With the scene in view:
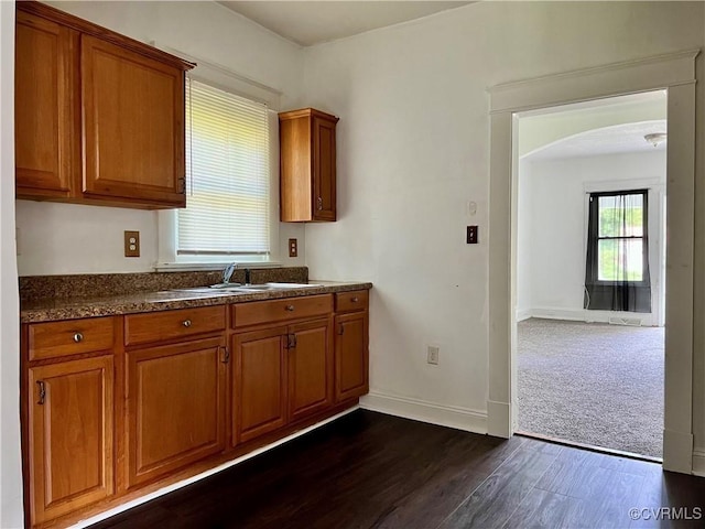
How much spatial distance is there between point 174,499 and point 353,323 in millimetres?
1603

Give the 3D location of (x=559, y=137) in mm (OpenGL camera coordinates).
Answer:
(2351, 1448, -5902)

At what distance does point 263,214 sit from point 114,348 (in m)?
1.73

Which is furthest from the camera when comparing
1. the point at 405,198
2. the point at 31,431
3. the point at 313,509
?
the point at 405,198

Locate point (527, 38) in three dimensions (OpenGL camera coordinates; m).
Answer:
(1.03, 1.34, -3.06)

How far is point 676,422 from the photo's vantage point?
265 cm

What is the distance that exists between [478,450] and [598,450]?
66cm

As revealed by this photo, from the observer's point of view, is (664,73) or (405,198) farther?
(405,198)

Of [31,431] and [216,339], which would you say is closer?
[31,431]

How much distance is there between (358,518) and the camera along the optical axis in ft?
7.18

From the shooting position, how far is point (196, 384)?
247 cm

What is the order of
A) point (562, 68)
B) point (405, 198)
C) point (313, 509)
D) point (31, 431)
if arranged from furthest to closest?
point (405, 198) → point (562, 68) → point (313, 509) → point (31, 431)

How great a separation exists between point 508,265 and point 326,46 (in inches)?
83.2

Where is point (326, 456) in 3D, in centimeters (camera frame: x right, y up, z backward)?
(-14, -105, -283)

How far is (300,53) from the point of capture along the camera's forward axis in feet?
13.0

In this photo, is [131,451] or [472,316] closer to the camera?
[131,451]

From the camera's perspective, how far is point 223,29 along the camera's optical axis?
3.31 metres

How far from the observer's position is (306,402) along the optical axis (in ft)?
10.3

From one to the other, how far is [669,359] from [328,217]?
2.27 metres

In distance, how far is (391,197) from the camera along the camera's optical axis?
360 cm

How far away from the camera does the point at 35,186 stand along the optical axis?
6.91 feet

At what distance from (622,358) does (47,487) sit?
17.0ft

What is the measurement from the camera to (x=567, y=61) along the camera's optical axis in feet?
9.64
